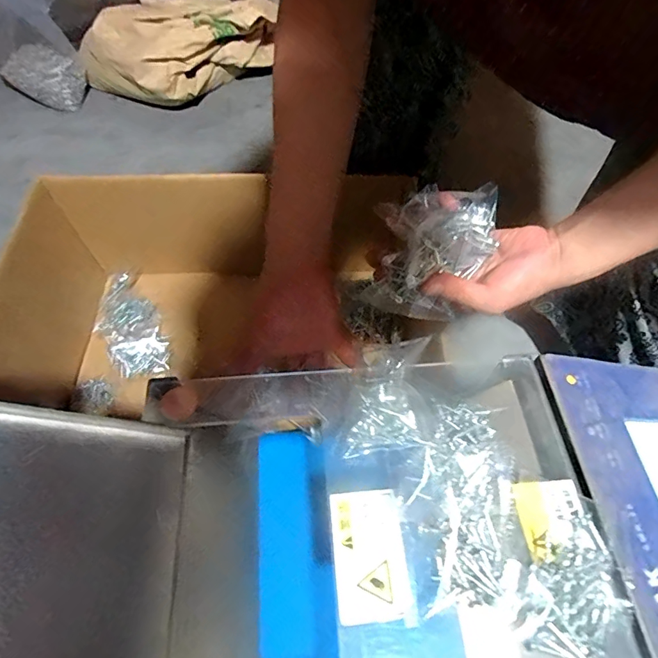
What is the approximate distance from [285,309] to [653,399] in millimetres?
317

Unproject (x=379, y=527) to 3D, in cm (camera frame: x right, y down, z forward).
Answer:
(3.0, 11.9, 26.3)

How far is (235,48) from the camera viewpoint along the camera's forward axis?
1.085 metres

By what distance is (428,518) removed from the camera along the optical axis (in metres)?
0.255

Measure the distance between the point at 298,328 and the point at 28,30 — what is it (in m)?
1.324

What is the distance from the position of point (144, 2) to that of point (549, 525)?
1355mm

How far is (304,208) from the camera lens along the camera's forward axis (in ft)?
1.319

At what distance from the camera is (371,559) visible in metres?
0.255

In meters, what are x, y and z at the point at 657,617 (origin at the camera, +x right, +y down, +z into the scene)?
(0.187, 0.164, 0.246)

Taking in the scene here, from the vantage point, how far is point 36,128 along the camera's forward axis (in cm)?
104.1

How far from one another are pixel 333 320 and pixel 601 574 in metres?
0.284

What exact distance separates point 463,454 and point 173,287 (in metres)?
0.642

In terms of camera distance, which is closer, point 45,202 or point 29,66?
point 45,202

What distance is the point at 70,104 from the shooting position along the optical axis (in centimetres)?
107.0

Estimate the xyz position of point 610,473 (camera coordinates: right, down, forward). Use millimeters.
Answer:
(188, 97, 292)

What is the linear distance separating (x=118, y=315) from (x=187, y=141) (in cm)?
55.9

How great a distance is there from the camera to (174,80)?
1011mm

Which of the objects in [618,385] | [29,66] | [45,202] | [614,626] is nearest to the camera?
[614,626]

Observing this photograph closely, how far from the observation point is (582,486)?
277 mm

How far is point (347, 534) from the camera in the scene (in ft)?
0.859

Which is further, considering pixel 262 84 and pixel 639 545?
pixel 262 84

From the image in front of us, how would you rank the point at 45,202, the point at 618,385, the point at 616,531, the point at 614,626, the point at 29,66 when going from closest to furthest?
the point at 614,626
the point at 616,531
the point at 618,385
the point at 45,202
the point at 29,66
